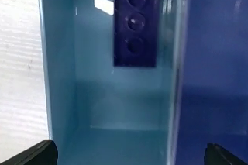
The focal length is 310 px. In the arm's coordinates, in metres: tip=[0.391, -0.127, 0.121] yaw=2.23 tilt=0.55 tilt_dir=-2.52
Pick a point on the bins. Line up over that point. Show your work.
Bins: pixel (115, 139)
Where the gripper would land: (129, 95)
Error right in the picture: about -0.010 m
Error up in the picture: about -0.030 m
Picture right, in the arm's axes = (cos(yaw), sin(yaw)) = (cos(2.23), sin(2.23)) = (-0.612, 0.790)
Picture up, in the arm's axes = (-sin(yaw), cos(yaw)) = (-0.790, -0.612)
Move = error right * picture right + error up * picture up = -0.010 * (-0.612, 0.790) + (-0.030) * (-0.790, -0.612) = (0.030, 0.010) m
New position = tip + move = (0.391, -0.127) + (0.030, 0.010) = (0.421, -0.117) m
Distance to move = sqrt(0.030^2 + 0.010^2) = 0.032 m
Already lined up (within 0.02 m)? 0.032 >= 0.02, so no
